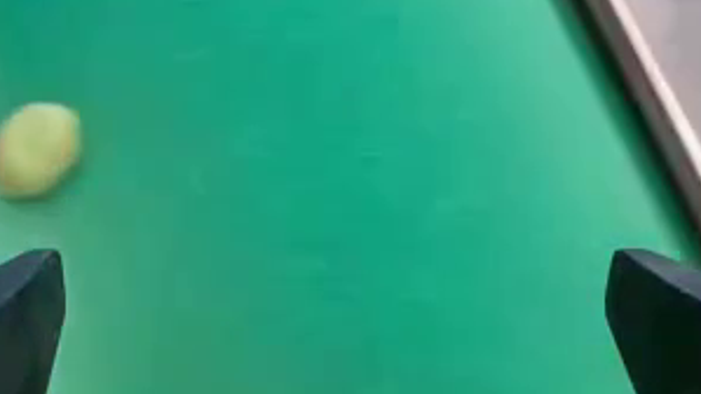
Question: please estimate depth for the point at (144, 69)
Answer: 47.9 centimetres

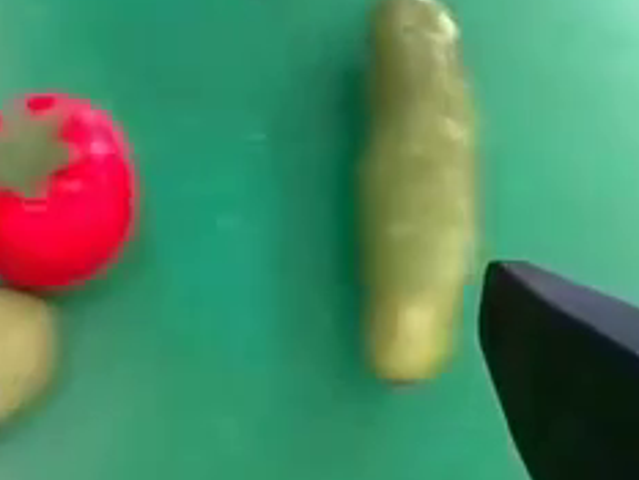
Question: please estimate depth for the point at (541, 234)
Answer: 40.6 centimetres

